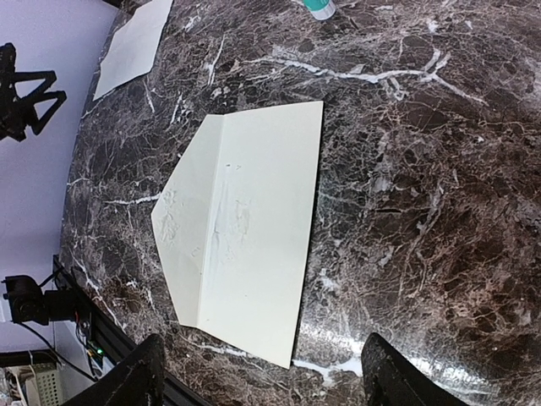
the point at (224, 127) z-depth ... 11.1 inches.
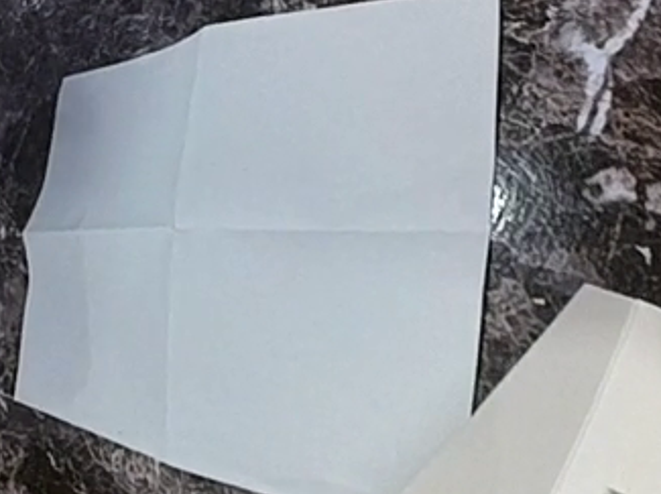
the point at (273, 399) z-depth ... 10.0 inches.
